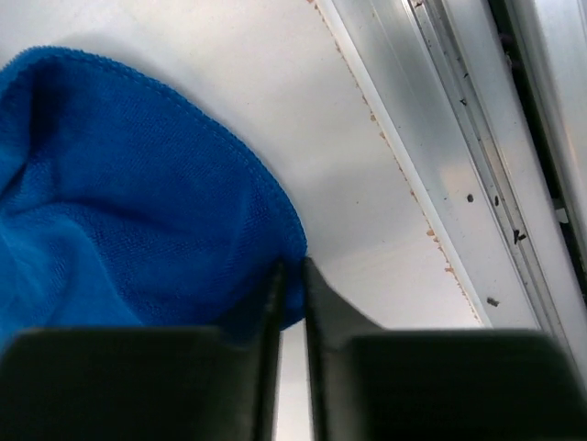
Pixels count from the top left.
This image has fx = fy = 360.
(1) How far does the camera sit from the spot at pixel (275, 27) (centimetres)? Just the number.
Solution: 10.4
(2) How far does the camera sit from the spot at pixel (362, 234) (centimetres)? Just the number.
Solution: 13.6
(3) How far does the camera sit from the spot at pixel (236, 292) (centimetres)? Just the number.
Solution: 14.8
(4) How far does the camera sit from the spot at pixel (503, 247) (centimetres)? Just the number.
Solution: 13.3
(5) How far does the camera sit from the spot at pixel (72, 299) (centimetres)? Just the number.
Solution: 18.5
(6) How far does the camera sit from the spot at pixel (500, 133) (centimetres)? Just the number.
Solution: 11.2
